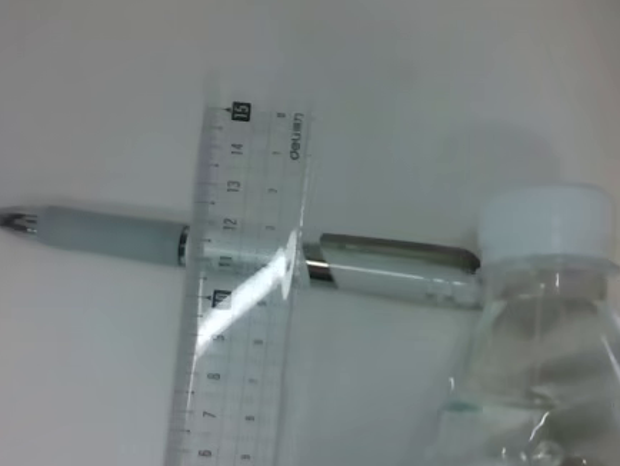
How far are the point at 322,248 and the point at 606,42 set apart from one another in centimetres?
9.8

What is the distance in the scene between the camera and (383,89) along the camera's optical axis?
0.24m

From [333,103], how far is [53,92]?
7.9 cm

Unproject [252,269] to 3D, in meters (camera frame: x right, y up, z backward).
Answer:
(-0.016, -0.010, -0.233)

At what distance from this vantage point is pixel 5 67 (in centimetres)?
25.4

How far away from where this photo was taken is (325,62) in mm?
247

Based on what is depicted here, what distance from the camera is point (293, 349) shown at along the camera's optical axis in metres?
0.23

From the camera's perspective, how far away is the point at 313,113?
0.24 meters

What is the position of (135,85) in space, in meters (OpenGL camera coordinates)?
(-0.049, 0.041, -0.250)

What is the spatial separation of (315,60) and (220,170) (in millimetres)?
42

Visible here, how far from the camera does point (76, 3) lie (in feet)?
0.84

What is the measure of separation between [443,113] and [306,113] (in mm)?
38

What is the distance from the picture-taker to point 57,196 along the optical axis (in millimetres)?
244

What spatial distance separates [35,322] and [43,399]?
0.02 meters

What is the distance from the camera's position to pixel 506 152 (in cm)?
23.7

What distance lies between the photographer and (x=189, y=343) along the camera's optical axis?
0.762ft

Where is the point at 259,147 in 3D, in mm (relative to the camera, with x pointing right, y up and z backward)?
(-14, 23, -239)

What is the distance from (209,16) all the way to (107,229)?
68 mm
